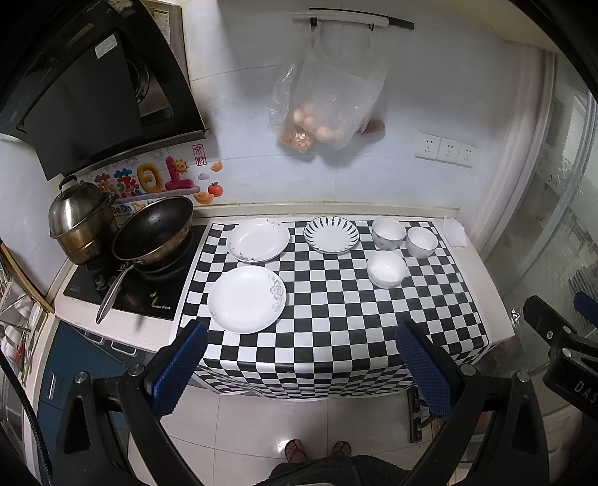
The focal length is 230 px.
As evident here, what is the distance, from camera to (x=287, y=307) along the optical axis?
1.830ft

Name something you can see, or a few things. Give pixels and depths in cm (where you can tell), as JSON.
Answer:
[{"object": "steel steamer pot", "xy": [80, 221]}, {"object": "checkered cloth", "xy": [336, 318], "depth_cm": 53.1}, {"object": "plain white bowl", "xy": [387, 268], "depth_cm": 59.1}, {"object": "dark frying pan", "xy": [153, 232], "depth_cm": 68.0}, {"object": "grey flower", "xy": [277, 288], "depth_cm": 57.9}]

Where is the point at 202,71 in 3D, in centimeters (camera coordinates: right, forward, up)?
(-27.7, 45.1, 51.3)

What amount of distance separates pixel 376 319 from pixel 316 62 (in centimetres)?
65.9

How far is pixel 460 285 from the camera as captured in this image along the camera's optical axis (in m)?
0.574

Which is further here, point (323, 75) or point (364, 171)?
point (364, 171)

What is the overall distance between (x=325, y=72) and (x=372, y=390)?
0.930 metres

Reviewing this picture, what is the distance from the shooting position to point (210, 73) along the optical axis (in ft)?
1.509

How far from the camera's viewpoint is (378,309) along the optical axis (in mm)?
542

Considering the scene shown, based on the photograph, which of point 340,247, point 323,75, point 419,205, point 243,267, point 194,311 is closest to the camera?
point 323,75

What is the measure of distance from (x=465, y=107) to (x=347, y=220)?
1.943 ft

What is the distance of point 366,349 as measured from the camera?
0.469 metres

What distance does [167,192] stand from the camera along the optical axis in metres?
0.756

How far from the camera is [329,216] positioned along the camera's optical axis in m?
0.816

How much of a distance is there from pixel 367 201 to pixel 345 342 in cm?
51.6

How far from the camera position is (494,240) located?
64.4 centimetres

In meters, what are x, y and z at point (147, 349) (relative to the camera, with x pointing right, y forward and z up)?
(-0.397, 0.460, -0.251)

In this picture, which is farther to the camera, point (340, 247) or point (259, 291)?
point (340, 247)
